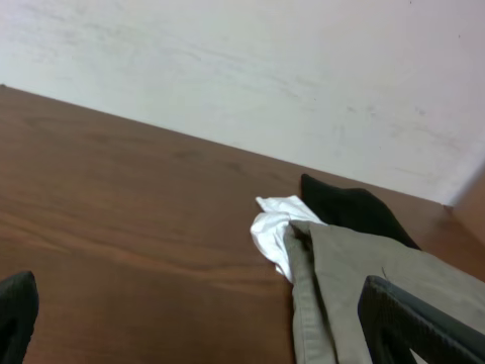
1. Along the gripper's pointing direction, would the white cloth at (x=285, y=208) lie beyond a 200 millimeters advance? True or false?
True
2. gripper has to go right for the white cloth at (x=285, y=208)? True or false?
True
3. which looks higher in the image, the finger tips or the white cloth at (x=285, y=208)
The white cloth at (x=285, y=208)
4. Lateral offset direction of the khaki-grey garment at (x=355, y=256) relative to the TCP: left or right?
right
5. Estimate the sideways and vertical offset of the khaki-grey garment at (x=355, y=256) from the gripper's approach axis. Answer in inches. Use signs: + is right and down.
(6.2, 5.3)
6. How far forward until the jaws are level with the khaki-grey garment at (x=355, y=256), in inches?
7.7
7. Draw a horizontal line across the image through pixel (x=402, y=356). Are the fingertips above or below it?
Above
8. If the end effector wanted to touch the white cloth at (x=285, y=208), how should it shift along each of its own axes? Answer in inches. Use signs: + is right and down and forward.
(4.8, 6.2, 13.2)
